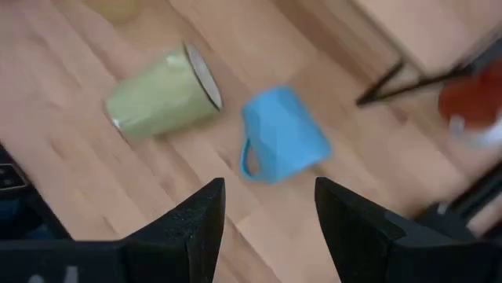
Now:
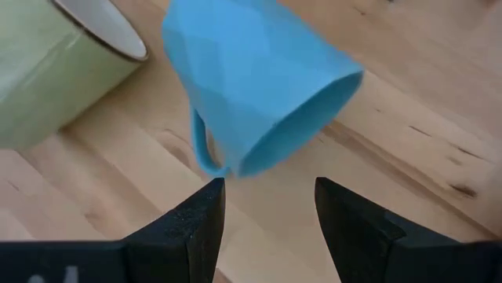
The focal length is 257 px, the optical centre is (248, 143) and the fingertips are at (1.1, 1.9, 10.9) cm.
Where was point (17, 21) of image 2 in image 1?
[176, 81]
